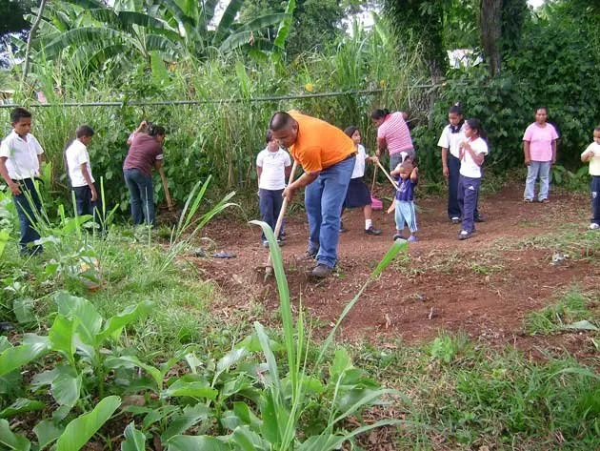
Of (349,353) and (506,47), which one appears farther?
(506,47)

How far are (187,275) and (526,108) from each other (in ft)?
23.2

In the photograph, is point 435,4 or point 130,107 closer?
point 130,107

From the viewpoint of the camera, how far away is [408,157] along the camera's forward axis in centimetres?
621

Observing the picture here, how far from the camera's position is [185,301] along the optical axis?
12.9 ft

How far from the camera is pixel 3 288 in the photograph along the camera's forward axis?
3555mm

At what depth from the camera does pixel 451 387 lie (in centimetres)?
292

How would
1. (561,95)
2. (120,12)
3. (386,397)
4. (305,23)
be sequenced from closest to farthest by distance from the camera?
(386,397), (561,95), (120,12), (305,23)

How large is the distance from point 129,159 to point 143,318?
405 cm

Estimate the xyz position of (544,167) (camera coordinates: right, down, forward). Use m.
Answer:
(3.75, -0.89, 8.41)

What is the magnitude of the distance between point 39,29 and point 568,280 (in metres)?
16.8

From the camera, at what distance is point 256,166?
7406 mm

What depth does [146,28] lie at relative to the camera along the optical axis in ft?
46.5

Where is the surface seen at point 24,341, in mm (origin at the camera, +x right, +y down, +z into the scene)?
(-1270, 535, 2520)

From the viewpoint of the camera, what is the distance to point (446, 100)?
30.2 ft

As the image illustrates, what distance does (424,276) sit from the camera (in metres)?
4.63

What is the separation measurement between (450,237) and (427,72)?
15.2 ft

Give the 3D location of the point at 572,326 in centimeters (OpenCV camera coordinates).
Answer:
(167, 62, 335)

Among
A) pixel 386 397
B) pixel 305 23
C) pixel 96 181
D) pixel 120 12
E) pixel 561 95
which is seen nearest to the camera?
pixel 386 397

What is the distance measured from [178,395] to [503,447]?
1.55m

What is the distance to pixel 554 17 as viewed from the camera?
1190cm

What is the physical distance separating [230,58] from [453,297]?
7774 millimetres

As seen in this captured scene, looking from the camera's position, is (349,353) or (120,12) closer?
(349,353)
